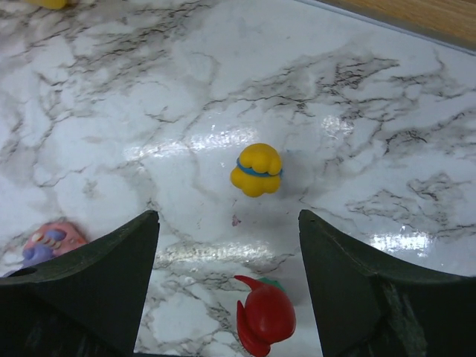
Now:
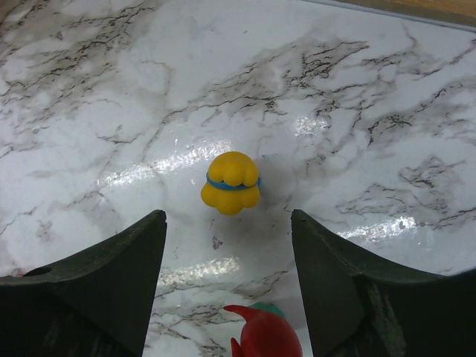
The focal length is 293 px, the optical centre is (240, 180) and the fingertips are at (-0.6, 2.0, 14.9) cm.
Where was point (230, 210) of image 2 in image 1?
[253, 193]
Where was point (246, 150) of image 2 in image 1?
[273, 144]
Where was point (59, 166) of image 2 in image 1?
[109, 134]
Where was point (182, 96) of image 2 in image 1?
[224, 88]
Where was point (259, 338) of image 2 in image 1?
[261, 304]
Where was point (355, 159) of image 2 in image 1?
[369, 165]
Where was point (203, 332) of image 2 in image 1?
[212, 295]
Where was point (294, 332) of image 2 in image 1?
[292, 307]
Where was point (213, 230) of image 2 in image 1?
[234, 209]
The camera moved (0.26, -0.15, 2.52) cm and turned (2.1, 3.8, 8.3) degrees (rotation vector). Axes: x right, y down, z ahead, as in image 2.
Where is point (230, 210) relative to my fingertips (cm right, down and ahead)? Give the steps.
Same point in image 1: (253, 193)
Lens distortion: small
With the camera's turn undone = (253, 193) rotated by (-2.1, -3.8, -8.3) degrees = (236, 203)
Shift in y = 203 - 210 = -7 px, too small to triangulate
Estimated depth ≈ 15.1 cm
Right of the camera = (x - centre x) · depth / focal length = (230 - 240) · 15.1 / 293 = -0.5 cm
Down from the camera = (y - centre y) · depth / focal length = (210 - 180) · 15.1 / 293 = 1.5 cm
From the fingertips = (right, down, depth) - fingertips = (-0.5, 1.5, 15.1) - (-0.6, 2.0, 14.9) = (0.1, -0.5, 0.2) cm
Between the fingers? yes
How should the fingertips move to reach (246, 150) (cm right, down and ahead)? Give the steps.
Same point in image 1: (273, 144)
Lens distortion: small
With the camera's turn undone = (273, 144) rotated by (-2.1, -3.8, -8.3) degrees = (249, 152)
Shift in x = 249 - 246 = 3 px, too small to triangulate
Estimated depth ≈ 18.7 cm
Right of the camera = (x - centre x) · depth / focal length = (246 - 240) · 18.7 / 293 = 0.4 cm
Down from the camera = (y - centre y) · depth / focal length = (150 - 180) · 18.7 / 293 = -1.9 cm
From the fingertips = (right, down, depth) - fingertips = (0.4, -1.9, 18.7) - (-0.6, 2.0, 14.9) = (1.0, -3.9, 3.8) cm
Between the fingers? no
